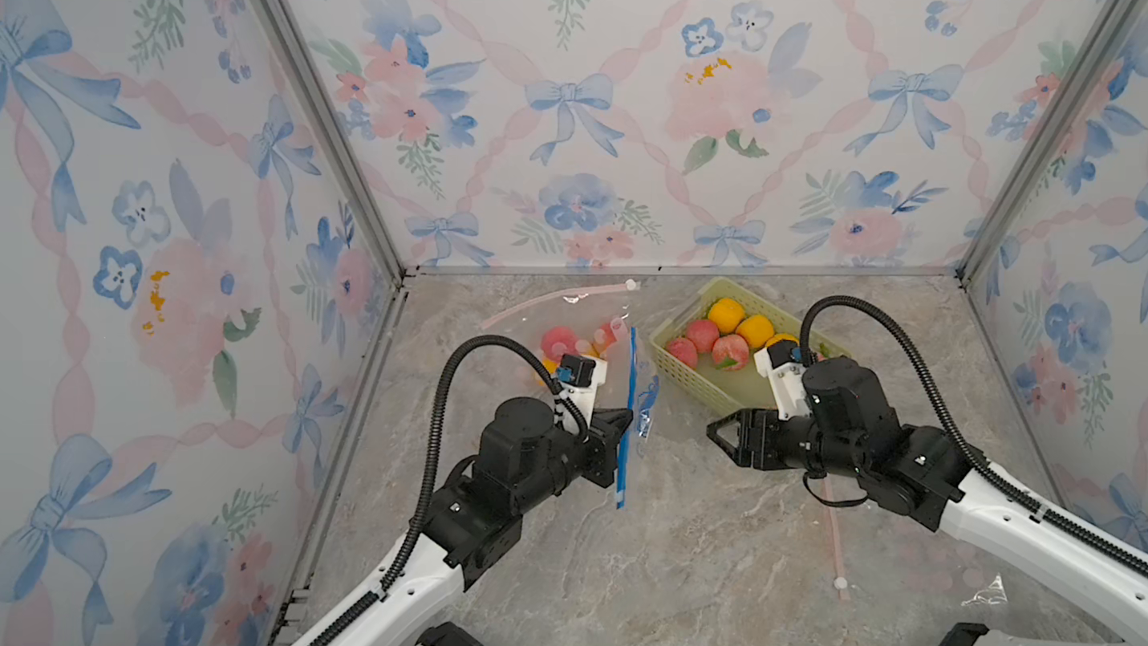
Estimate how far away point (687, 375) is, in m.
1.001
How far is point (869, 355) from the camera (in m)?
1.096
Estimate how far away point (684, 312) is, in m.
1.059
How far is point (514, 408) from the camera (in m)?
0.581
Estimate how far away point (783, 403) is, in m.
0.668
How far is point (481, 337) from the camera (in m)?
0.551
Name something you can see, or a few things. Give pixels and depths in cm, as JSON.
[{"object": "pink peach green leaf", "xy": [726, 349], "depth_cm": 102.9}, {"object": "pink peach", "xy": [703, 333], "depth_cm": 104.9}]
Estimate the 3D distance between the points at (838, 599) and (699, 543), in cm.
20.3
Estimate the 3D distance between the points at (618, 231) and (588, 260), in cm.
9.9
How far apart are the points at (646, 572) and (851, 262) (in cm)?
76.5
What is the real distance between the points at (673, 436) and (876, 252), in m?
0.592
